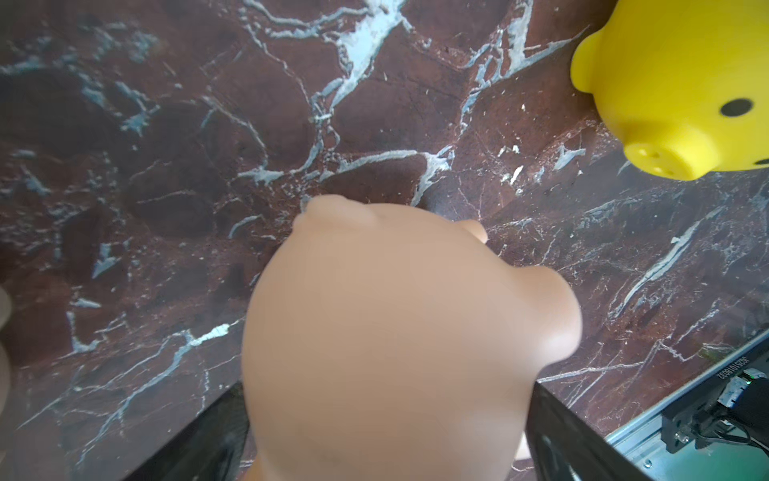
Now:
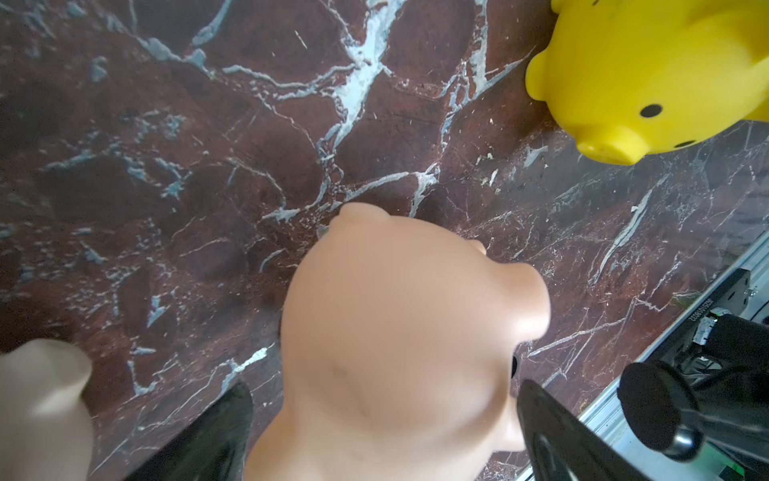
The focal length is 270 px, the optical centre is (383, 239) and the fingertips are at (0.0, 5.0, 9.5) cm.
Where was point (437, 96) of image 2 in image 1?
[463, 66]
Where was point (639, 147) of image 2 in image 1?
[707, 158]
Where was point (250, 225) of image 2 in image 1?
[223, 181]
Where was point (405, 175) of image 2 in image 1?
[413, 154]
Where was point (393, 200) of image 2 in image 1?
[395, 181]
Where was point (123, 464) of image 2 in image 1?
[54, 424]
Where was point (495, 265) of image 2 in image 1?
[519, 271]
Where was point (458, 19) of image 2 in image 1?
out of view
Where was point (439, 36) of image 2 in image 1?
out of view
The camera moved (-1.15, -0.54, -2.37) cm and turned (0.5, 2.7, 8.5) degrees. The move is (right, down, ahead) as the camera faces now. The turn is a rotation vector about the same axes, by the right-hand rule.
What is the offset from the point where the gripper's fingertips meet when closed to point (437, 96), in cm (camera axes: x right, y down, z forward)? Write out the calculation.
In image 1: (463, 66)
Lens distortion: small
With the camera's turn undone = (463, 66) rotated by (-0.5, -2.7, -8.5) degrees = (423, 62)
Parallax in y = 62 - 96 = -34 px
Pixels from centre = 62 - 239 = -177 px
Depth = (focal length · move down - pixels from centre · move ahead) / parallax = (270 · (-0.54) - (-177) · (-2.37)) / (-34) = (-145.8 - 419.49) / (-34) = -565.29 / (-34) = 16.6 cm
Right of the camera ≈ 3.4 cm
Down from the camera ≈ -8.2 cm
Offset = (right, down, depth) - fingertips = (3.4, -8.2, 16.6) - (0.0, 5.0, 9.5) = (3.4, -13.2, 7.1) cm
Would the fingertips close on that exact spot? no
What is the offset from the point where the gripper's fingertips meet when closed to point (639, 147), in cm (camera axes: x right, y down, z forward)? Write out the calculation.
In image 1: (707, 158)
Lens distortion: small, but non-square pixels can throw off triangulation
Depth ≈ 14.7 cm
Right of the camera ≈ 14.0 cm
Down from the camera ≈ -4.7 cm
Offset = (right, down, depth) - fingertips = (14.0, -4.7, 14.7) - (0.0, 5.0, 9.5) = (14.0, -9.7, 5.2) cm
Would the fingertips close on that exact spot? no
